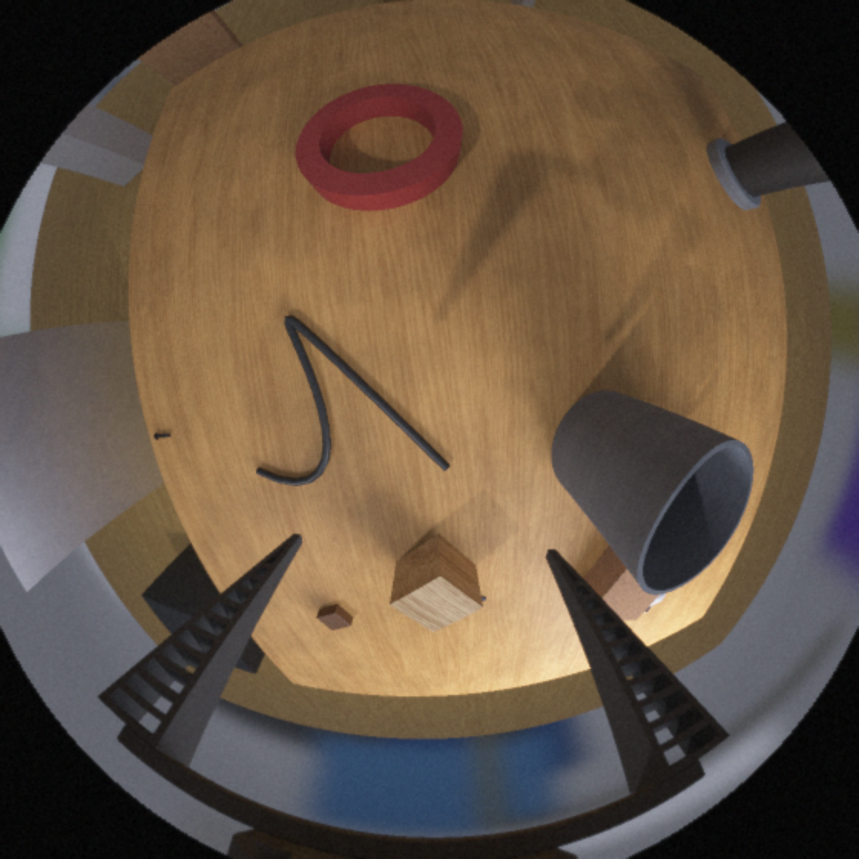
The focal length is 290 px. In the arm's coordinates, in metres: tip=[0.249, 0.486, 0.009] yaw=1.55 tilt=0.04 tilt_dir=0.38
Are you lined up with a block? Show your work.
Block: pixel (335, 617)
Spot straight below the gripper: (427, 459)
Error right in the image ≈ -0.082 m
Error up in the image ≈ -0.175 m
Image right, in the arm's axes = (cos(yaw), sin(yaw)) = (cos(1.55), sin(1.55)) = (0.021, 1.000)
Image up, in the arm's axes = (-sin(yaw), cos(yaw)) = (-1.000, 0.021)
Move = error right · image right + error up · image up = -0.082 · (0.021, 1.000) + (-0.175) · (-1.000, 0.021) = (0.173, -0.086) m
New position = tip + move = (0.249, 0.486) + (0.173, -0.086) = (0.422, 0.400) m
Length of the move = √(0.173² + (-0.086)²) = 0.193 m
Lined up (within 0.02 m)? 0.193 ≥ 0.02, so no
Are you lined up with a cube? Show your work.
Cube: pixel (436, 585)
Spot straight below the gripper: (427, 459)
Error right in the image ≈ 0.010 m
Error up in the image ≈ -0.072 m
Image right, in the arm's axes = (cos(yaw), sin(yaw)) = (cos(1.55), sin(1.55)) = (0.021, 1.000)
Image up, in the arm's axes = (-sin(yaw), cos(yaw)) = (-1.000, 0.021)
Move = error right · image right + error up · image up = 0.010 · (0.021, 1.000) + (-0.072) · (-1.000, 0.021) = (0.072, 0.008) m
New position = tip + move = (0.249, 0.486) + (0.072, 0.008) = (0.321, 0.494) m
Length of the move = √(0.072² + 0.008²) = 0.072 m
Lined up (within 0.02 m)? 0.072 ≥ 0.02, so no
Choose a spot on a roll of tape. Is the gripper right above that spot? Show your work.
Roll of tape: pixel (387, 183)
Spot straight below the gripper: (427, 459)
Error right in the image ≈ -0.033 m
Error up in the image ≈ 0.178 m
Image right, in the arm's axes = (cos(yaw), sin(yaw)) = (cos(1.55), sin(1.55)) = (0.021, 1.000)
Image up, in the arm's axes = (-sin(yaw), cos(yaw)) = (-1.000, 0.021)
Move = error right · image right + error up · image up = -0.033 · (0.021, 1.000) + 0.178 · (-1.000, 0.021) = (-0.179, -0.029) m
New position = tip + move = (0.249, 0.486) + (-0.179, -0.029) = (0.070, 0.457) m
Length of the move = √((-0.179)² + (-0.029)²) = 0.181 m
Lined up (within 0.02 m)? 0.181 ≥ 0.02, so no
